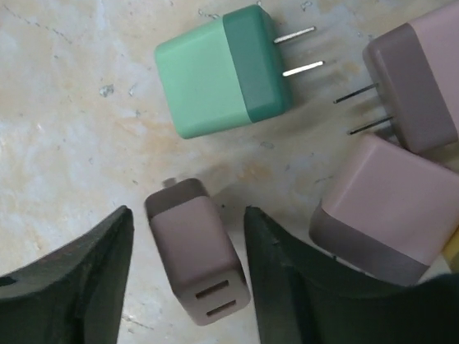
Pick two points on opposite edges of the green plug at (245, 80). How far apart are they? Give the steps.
Actual size ≈ 4.0 cm
Edge pixels: (226, 14), (257, 121)
Size in pixels = √((257 - 226)² + (121 - 14)²) = 111 px
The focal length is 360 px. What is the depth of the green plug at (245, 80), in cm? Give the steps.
Depth = focal length × actual size / size in pixels = 360 × 4.0 / 111 = 13.0 cm
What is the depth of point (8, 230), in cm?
22.7
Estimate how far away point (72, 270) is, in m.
0.080
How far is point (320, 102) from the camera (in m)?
0.146
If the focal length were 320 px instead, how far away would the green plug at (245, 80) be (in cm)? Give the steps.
Depth = focal length × actual size / size in pixels = 320 × 4.0 / 111 = 11.5 cm
